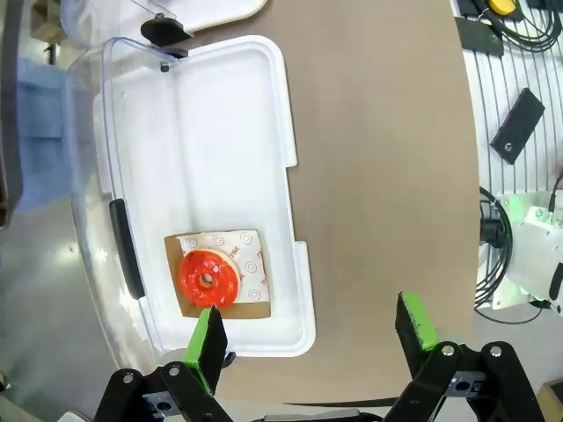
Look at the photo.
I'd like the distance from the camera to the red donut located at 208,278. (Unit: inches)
17.4 inches
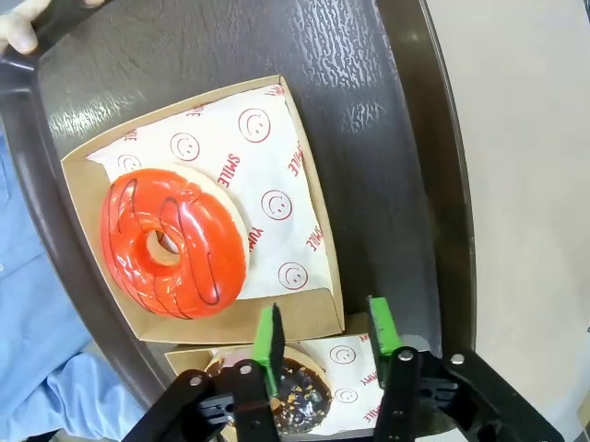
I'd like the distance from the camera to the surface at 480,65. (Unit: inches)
12.2 inches
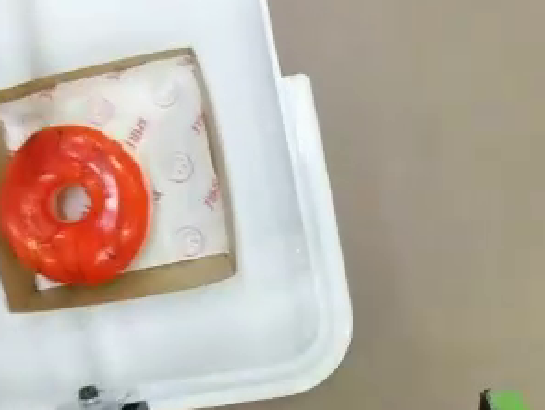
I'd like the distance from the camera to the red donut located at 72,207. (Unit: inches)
14.7 inches
